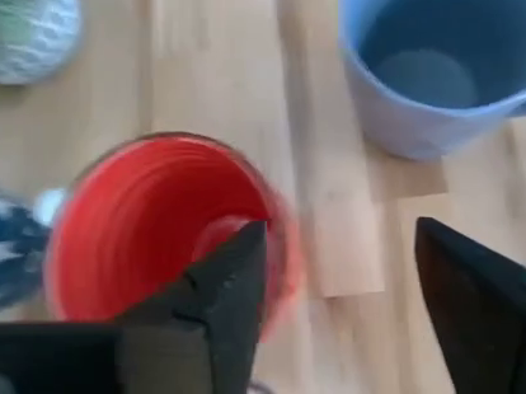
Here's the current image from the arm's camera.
To grab the blue-grey mug at (456, 17), should the gripper move toward the left or right side of the image?
1. left
2. right
2
If the photo were mistakenly rotated 180 degrees and then flipped left-to-right, which side of centre would the round red mug at (163, 198) be on, left or right?
1. right
2. left
2
If I push the blue-grey mug at (456, 17) from its left side, will it move toward the centre or away from the centre of the photo?
1. away from the centre
2. toward the centre
1
